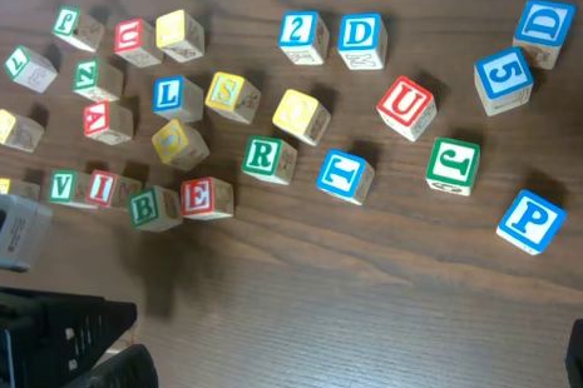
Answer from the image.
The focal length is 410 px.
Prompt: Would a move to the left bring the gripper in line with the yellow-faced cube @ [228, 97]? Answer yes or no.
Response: yes

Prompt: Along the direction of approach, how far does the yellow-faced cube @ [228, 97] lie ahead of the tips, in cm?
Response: About 27.2 cm.

